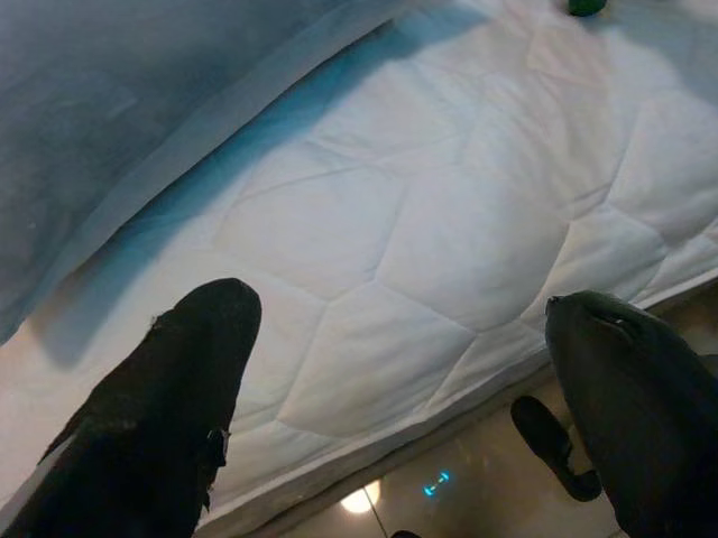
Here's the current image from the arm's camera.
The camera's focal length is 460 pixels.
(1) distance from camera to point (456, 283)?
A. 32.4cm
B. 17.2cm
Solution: A. 32.4cm
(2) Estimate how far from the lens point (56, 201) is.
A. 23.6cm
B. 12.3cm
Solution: A. 23.6cm
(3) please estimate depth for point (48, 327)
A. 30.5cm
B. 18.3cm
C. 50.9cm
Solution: A. 30.5cm
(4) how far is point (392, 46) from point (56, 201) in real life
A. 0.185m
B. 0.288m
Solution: B. 0.288m
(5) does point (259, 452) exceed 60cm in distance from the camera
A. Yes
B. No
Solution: B. No
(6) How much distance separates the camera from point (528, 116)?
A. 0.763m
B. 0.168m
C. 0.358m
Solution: C. 0.358m
